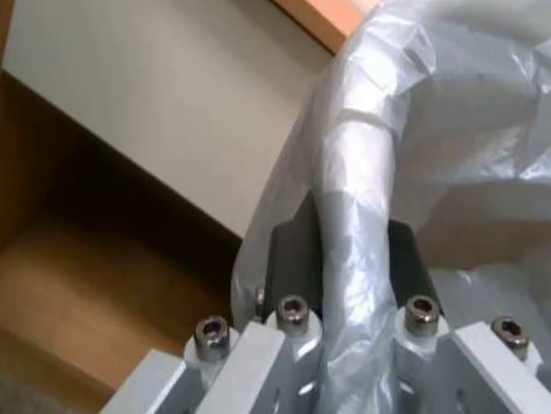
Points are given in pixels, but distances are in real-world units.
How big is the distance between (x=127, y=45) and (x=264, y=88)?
10.5cm

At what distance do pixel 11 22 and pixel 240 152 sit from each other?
184 mm

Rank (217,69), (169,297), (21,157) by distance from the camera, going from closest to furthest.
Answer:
(217,69)
(21,157)
(169,297)

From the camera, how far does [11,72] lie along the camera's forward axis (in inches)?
12.67

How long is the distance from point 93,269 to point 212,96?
1.012ft

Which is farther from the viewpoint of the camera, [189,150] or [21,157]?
[21,157]

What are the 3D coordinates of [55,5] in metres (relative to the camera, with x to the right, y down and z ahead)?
(-0.159, -0.110, 0.299)

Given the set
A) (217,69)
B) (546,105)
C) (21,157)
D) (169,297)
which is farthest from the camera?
(169,297)

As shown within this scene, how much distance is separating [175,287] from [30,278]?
0.589ft

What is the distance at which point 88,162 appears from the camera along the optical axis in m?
0.630

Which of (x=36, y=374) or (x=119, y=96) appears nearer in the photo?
(x=119, y=96)

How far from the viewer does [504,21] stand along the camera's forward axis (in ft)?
0.336

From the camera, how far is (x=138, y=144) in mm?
333

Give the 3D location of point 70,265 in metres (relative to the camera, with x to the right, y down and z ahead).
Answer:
(-0.254, 0.055, 0.513)

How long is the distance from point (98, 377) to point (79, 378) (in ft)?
0.065

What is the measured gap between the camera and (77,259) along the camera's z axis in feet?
1.717

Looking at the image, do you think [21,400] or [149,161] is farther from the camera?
[21,400]

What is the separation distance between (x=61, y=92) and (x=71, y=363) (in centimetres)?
23.1

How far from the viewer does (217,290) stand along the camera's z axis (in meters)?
0.627

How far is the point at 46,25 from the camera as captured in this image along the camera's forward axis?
0.305 meters

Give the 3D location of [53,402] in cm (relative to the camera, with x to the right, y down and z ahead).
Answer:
(-24.7, 16.4, 45.9)

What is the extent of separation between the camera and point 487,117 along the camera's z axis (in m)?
0.110

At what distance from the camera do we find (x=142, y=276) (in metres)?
0.564
